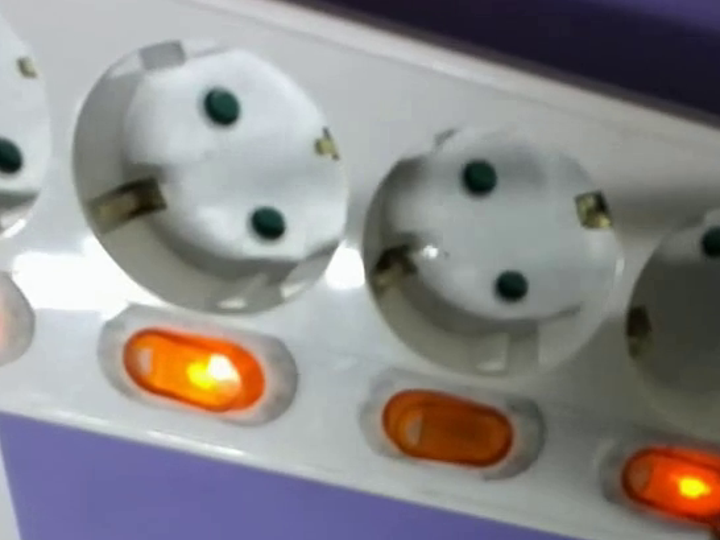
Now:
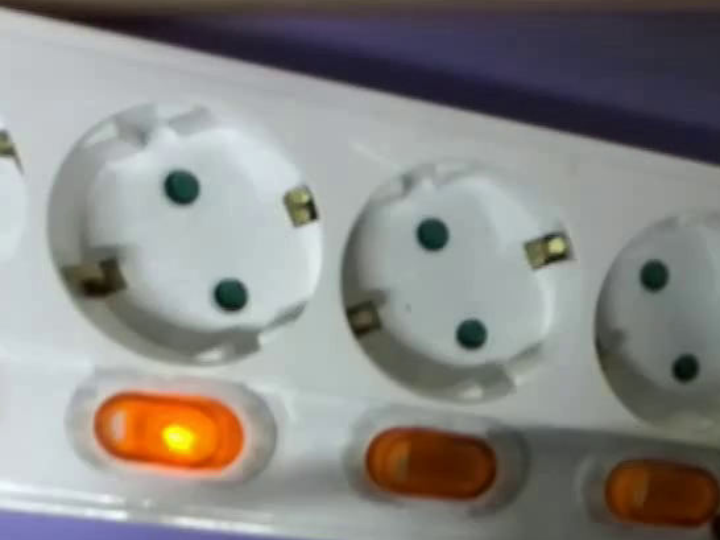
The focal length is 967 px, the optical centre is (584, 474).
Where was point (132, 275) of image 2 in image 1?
[172, 195]
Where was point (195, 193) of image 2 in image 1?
[236, 114]
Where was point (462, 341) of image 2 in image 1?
[501, 292]
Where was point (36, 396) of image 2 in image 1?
[69, 323]
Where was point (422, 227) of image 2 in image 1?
[469, 169]
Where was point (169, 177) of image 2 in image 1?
[210, 95]
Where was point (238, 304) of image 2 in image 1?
[275, 232]
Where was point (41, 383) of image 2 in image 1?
[73, 312]
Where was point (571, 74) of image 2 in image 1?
out of view
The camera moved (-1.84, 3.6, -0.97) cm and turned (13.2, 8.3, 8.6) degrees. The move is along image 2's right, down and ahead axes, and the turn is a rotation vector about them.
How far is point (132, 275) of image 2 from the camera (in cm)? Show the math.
Same point in image 1: (172, 195)
Lens distortion: small
Corrected for the turn = (172, 195) rotated by (-13.2, -8.3, -8.6) degrees = (-11, 490)
Shift in y = 490 - 275 = 215 px
Pixels from centre = 490 - 474 = 16 px
Depth = (focal length · move down - pixels from centre · move ahead) / shift = (967 · 3.6 - 16 · (-0.97)) / 215 = (3481.2 - (-15.52)) / 215 = 3496.72 / 215 = 16.3 cm
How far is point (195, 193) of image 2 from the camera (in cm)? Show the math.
Same point in image 1: (236, 114)
Lens distortion: small
Corrected for the turn = (236, 114) rotated by (-13.2, -8.3, -8.6) degrees = (56, 402)
Shift in y = 402 - 193 = 209 px
Pixels from centre = 402 - 474 = -72 px
Depth = (focal length · move down - pixels from centre · move ahead) / shift = (967 · 3.6 - (-72) · (-0.97)) / 209 = (3481.2 - 69.84) / 209 = 3411.36 / 209 = 16.3 cm
